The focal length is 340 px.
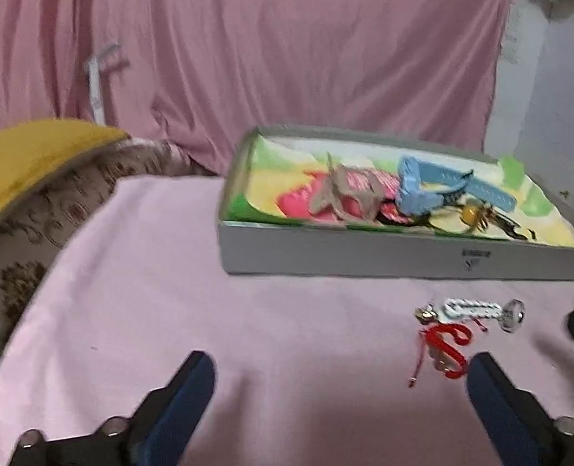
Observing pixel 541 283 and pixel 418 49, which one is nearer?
pixel 541 283

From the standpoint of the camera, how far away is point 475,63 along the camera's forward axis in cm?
103.6

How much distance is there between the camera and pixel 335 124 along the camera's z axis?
1222mm

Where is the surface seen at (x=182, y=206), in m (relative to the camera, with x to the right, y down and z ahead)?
(-0.092, -0.024, 0.289)

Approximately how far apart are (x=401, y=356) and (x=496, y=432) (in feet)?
0.307

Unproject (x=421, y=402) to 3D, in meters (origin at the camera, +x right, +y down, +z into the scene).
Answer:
(0.062, 0.080, 0.137)

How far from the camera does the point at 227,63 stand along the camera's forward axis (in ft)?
3.675

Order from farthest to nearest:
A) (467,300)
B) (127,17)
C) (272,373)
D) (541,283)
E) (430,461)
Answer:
1. (127,17)
2. (541,283)
3. (467,300)
4. (272,373)
5. (430,461)

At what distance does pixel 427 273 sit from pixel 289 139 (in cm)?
26.1

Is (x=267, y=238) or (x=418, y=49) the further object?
(x=418, y=49)

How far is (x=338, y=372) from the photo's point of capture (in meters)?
0.153

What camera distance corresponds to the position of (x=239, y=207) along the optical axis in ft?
0.619

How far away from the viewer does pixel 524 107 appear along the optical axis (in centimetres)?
112.6

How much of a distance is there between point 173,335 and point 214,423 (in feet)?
0.186

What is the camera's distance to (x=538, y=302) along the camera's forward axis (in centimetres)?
19.8

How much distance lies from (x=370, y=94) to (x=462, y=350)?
1163 millimetres

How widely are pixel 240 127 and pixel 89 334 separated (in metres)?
1.170

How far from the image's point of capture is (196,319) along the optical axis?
0.591 feet

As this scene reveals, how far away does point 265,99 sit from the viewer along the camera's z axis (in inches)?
46.74

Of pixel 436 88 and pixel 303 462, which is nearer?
pixel 303 462

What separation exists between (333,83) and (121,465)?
49.46 inches

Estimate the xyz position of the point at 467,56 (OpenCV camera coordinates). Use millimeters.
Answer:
(643, -687, 1026)

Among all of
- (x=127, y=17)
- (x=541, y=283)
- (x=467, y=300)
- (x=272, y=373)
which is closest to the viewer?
(x=272, y=373)
